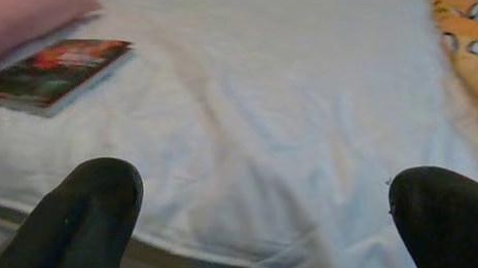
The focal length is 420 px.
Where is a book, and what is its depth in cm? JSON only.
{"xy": [44, 81], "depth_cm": 56.9}
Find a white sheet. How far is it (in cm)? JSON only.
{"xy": [285, 85], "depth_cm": 55.6}
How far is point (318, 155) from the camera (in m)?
0.429
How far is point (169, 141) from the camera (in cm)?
46.6
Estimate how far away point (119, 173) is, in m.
0.093
